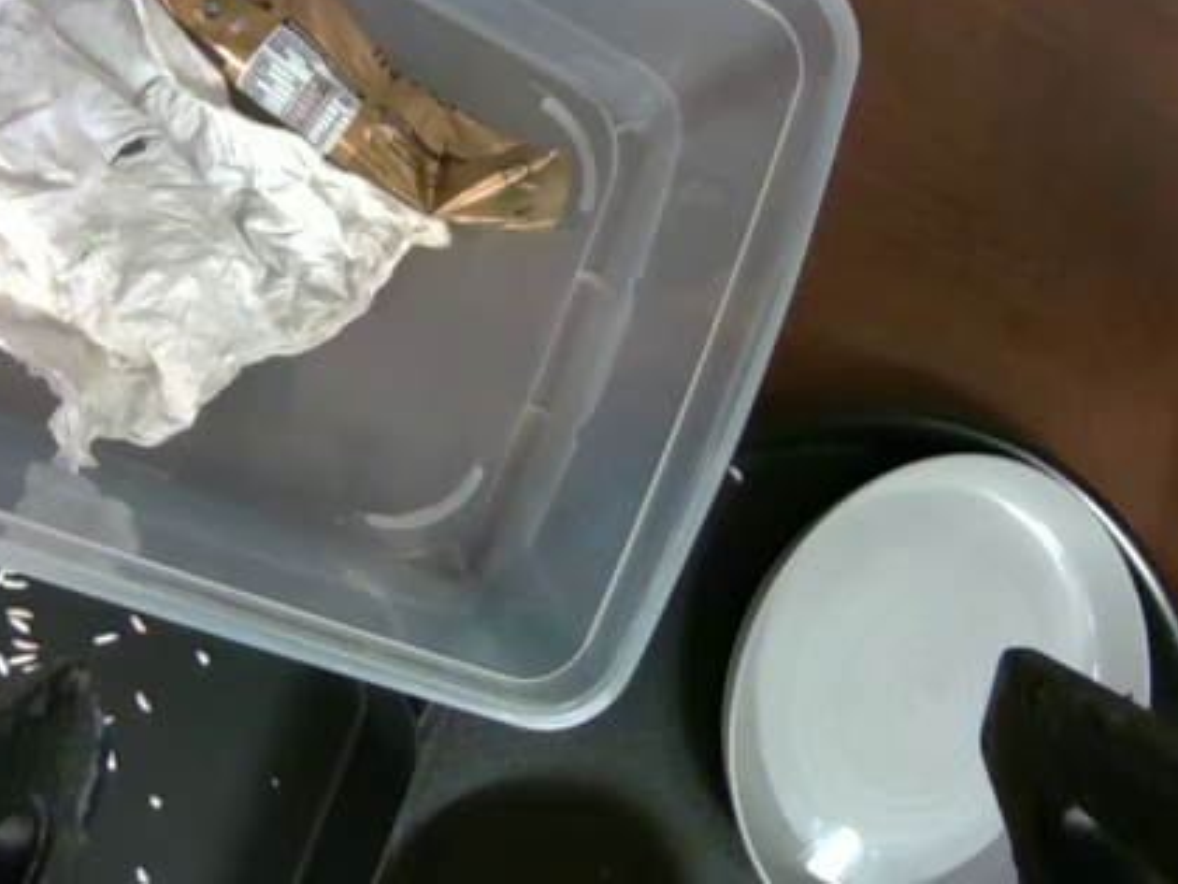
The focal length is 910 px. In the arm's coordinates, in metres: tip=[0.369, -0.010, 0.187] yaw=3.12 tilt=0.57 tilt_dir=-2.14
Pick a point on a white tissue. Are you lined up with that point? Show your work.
White tissue: pixel (147, 248)
Spot straight below the gripper: (350, 503)
Error right in the image ≈ -0.055 m
Error up in the image ≈ 0.070 m
Image right, in the arm's axes = (cos(yaw), sin(yaw)) = (cos(3.12), sin(3.12)) = (-1.000, 0.022)
Image up, in the arm's axes = (-sin(yaw), cos(yaw)) = (-0.022, -1.000)
Move = error right × image right + error up × image up = -0.055 × (-1.000, 0.022) + 0.070 × (-0.022, -1.000) = (0.053, -0.071) m
Goal = tip + move = (0.369, -0.010) + (0.053, -0.071) = (0.422, -0.081) m
Length of the move = √(0.053² + (-0.071)²) = 0.089 m
Lined up (within 0.02 m)? 0.089 ≥ 0.02, so no
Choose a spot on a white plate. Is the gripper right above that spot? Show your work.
White plate: pixel (957, 565)
Spot straight below the gripper: (350, 503)
Error right in the image ≈ 0.231 m
Error up in the image ≈ -0.030 m
Image right, in the arm's axes = (cos(yaw), sin(yaw)) = (cos(3.12), sin(3.12)) = (-1.000, 0.022)
Image up, in the arm's axes = (-sin(yaw), cos(yaw)) = (-0.022, -1.000)
Move = error right × image right + error up × image up = 0.231 × (-1.000, 0.022) + (-0.030) × (-0.022, -1.000) = (-0.230, 0.035) m
Goal = tip + move = (0.369, -0.010) + (-0.230, 0.035) = (0.139, 0.025) m
Length of the move = √((-0.230)² + 0.035²) = 0.233 m
Lined up (within 0.02 m)? 0.233 ≥ 0.02, so no
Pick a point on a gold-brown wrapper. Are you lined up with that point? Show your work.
Gold-brown wrapper: pixel (265, 18)
Spot straight below the gripper: (350, 503)
Error right in the image ≈ -0.028 m
Error up in the image ≈ 0.134 m
Image right, in the arm's axes = (cos(yaw), sin(yaw)) = (cos(3.12), sin(3.12)) = (-1.000, 0.022)
Image up, in the arm's axes = (-sin(yaw), cos(yaw)) = (-0.022, -1.000)
Move = error right × image right + error up × image up = -0.028 × (-1.000, 0.022) + 0.134 × (-0.022, -1.000) = (0.025, -0.135) m
Goal = tip + move = (0.369, -0.010) + (0.025, -0.135) = (0.394, -0.145) m
Length of the move = √(0.025² + (-0.135)²) = 0.137 m
Lined up (within 0.02 m)? 0.137 ≥ 0.02, so no
